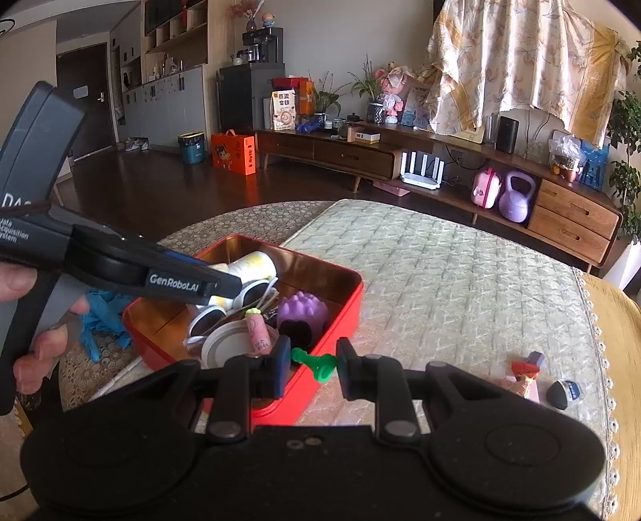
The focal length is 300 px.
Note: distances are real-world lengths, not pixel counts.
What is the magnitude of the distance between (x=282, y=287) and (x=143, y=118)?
424.8 centimetres

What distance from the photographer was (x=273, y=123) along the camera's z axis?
80.32 inches

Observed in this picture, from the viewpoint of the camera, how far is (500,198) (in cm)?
135.3

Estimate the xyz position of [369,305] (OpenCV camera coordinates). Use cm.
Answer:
(6.6, 3.8, 35.7)

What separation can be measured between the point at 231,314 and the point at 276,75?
238.0 cm

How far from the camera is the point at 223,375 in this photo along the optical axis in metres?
0.081

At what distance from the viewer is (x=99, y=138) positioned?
11.756ft

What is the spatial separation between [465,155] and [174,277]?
194.4 cm

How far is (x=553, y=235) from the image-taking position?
1.173 meters

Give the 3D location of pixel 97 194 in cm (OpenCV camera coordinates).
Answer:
(-204.5, -74.9, 219.1)

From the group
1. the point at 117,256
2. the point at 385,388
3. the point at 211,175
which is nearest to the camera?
the point at 385,388

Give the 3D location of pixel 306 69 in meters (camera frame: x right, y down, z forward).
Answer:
(-0.065, -1.601, 1.952)

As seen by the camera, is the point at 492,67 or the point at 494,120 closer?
the point at 492,67

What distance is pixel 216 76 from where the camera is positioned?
2.229m

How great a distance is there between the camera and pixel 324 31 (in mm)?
1681

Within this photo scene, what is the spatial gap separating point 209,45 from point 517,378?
3075mm

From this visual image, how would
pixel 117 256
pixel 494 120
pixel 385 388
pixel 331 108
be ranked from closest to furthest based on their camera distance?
1. pixel 385 388
2. pixel 117 256
3. pixel 494 120
4. pixel 331 108

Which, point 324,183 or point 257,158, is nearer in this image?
point 324,183

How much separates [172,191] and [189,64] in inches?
69.03

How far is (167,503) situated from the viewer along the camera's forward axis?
0.034m

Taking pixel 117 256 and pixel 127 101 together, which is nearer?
pixel 117 256

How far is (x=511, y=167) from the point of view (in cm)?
125.2

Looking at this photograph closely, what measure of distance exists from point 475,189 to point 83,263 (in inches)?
65.79
